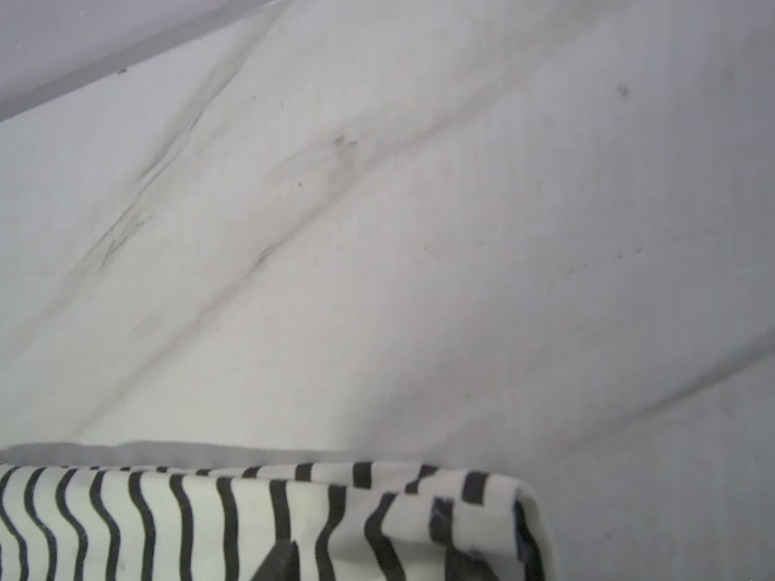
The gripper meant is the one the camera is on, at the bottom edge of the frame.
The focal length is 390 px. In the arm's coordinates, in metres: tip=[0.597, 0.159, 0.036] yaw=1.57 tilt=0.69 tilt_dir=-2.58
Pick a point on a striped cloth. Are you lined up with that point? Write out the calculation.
Striped cloth: pixel (2, 578)
Spot straight below the gripper: (379, 547)
Offset right in the image ≈ -0.173 m
Offset up in the image ≈ -0.038 m
Image right, in the arm's axes = (cos(yaw), sin(yaw)) = (cos(1.57), sin(1.57)) = (0.001, 1.000)
Image up, in the arm's axes = (-sin(yaw), cos(yaw)) = (-1.000, 0.001)
Move = offset right × image right + offset up × image up = -0.173 × (0.001, 1.000) + (-0.038) × (-1.000, 0.001) = (0.038, -0.173) m
Target = tip + move = (0.597, 0.159) + (0.038, -0.173) = (0.635, -0.014) m
Length of the move = √(0.038² + (-0.173)²) = 0.177 m
Lined up (within 0.02 m)? 0.177 ≥ 0.02, so no
